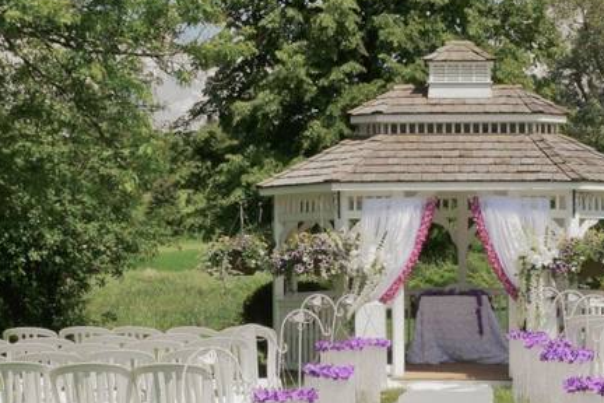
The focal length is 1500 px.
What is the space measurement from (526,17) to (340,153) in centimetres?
1272

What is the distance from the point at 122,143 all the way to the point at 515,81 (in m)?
12.9

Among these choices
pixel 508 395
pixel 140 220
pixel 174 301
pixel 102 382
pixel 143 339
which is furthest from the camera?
pixel 174 301

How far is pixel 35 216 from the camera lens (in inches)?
923

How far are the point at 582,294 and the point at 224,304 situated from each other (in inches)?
507

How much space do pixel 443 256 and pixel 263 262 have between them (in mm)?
15323

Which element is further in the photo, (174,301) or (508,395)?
(174,301)

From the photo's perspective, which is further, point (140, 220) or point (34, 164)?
point (140, 220)

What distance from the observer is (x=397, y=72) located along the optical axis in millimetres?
29364

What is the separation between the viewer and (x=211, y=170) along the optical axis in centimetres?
3208

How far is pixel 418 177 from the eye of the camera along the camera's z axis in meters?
20.1

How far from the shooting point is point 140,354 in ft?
37.5

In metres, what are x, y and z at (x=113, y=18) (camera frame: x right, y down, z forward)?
(-2.39, -2.33, 19.65)

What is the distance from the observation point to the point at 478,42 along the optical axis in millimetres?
31058

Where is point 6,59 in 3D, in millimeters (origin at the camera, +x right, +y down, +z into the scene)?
(-3780, -1817, 19823)

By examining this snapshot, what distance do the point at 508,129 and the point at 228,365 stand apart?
1120 centimetres

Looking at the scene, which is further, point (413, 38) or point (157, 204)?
point (157, 204)

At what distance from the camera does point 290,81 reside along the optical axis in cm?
2962

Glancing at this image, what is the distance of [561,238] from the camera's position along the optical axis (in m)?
19.7

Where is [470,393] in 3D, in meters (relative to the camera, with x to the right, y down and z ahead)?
(2.05, 2.35, 18.18)

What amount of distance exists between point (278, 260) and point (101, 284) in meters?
10.1

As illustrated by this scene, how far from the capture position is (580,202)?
2038 centimetres

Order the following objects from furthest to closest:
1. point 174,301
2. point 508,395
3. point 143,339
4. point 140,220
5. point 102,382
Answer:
point 174,301, point 140,220, point 508,395, point 143,339, point 102,382
